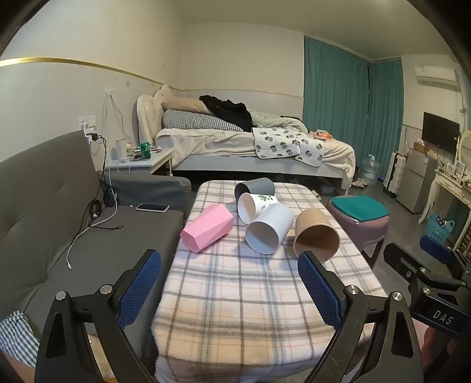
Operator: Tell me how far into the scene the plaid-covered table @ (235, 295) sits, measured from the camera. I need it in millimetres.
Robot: Approx. 248 millimetres
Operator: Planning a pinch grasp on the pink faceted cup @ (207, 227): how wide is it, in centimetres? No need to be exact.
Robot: Approx. 6 centimetres
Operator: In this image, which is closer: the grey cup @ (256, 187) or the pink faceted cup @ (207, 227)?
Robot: The pink faceted cup
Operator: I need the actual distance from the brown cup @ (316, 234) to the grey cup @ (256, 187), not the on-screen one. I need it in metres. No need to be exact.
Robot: Approx. 0.20 metres
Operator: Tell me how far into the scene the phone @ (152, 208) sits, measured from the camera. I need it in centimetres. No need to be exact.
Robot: Approx. 85 centimetres
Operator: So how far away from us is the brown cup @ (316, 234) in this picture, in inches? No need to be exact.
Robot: Approx. 14 inches
